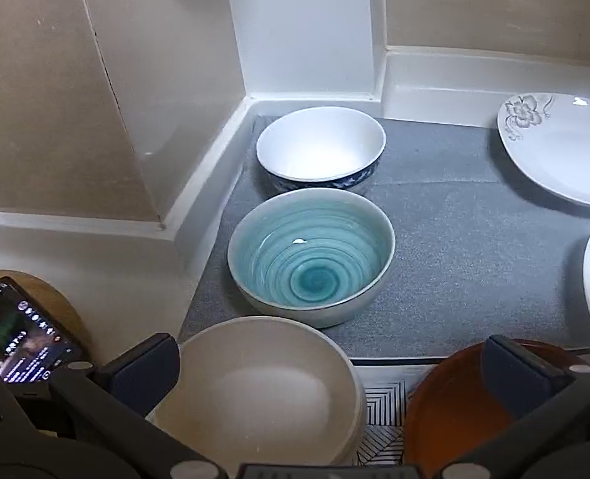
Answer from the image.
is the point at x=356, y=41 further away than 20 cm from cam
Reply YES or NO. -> YES
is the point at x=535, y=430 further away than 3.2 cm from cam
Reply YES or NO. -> YES
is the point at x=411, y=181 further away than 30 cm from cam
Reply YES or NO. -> YES
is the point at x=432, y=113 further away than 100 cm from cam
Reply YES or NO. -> NO
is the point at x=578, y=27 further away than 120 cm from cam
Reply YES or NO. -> NO
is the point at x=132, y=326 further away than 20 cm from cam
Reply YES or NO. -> YES
